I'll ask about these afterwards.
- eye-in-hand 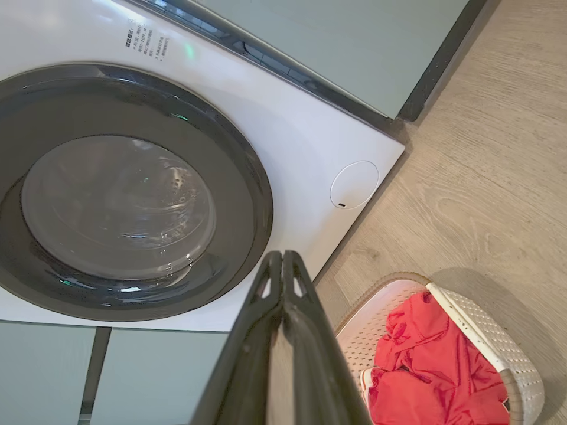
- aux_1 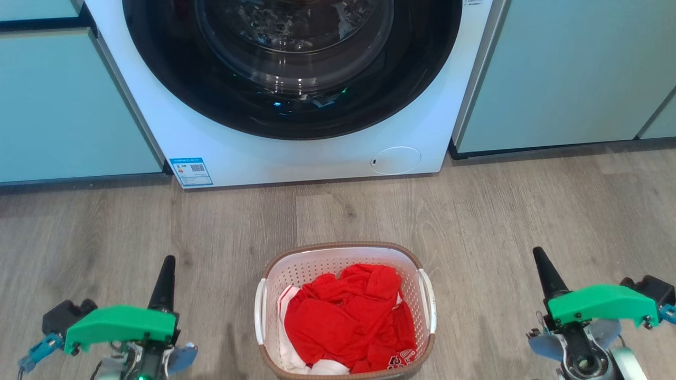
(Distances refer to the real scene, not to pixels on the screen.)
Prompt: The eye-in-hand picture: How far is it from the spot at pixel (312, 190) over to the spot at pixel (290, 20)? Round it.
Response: 29 centimeters.

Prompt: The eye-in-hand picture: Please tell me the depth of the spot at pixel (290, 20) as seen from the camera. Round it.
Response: 42 centimeters.

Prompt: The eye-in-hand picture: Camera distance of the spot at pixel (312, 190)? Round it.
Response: 58 centimeters.

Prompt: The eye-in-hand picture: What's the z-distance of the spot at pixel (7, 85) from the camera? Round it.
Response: 34 centimeters.

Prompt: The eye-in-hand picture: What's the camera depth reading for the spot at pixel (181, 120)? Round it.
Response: 41 centimeters.

